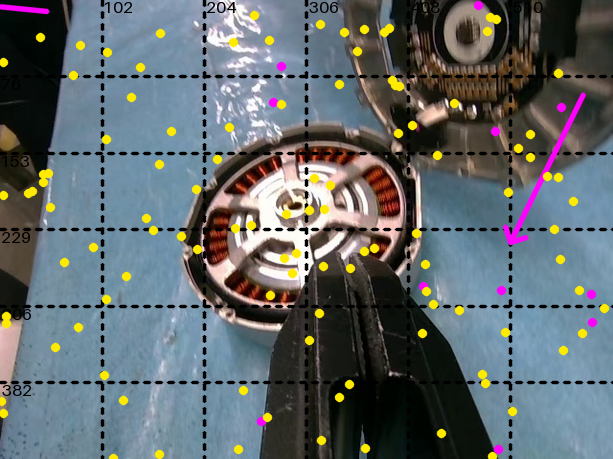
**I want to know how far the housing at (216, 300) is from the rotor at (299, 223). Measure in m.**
0.040

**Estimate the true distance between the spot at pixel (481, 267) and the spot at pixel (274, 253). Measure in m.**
0.080

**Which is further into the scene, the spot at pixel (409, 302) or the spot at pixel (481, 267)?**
spot at pixel (481, 267)

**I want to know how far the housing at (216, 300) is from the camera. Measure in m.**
0.133

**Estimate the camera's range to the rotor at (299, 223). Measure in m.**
0.140

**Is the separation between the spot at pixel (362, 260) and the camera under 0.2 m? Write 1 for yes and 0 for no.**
1

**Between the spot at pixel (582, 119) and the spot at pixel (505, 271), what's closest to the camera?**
spot at pixel (582, 119)

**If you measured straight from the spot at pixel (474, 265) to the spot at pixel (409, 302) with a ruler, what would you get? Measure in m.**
0.088

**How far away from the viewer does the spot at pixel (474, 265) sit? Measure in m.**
0.148

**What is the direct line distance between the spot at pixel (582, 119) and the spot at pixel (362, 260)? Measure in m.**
0.074

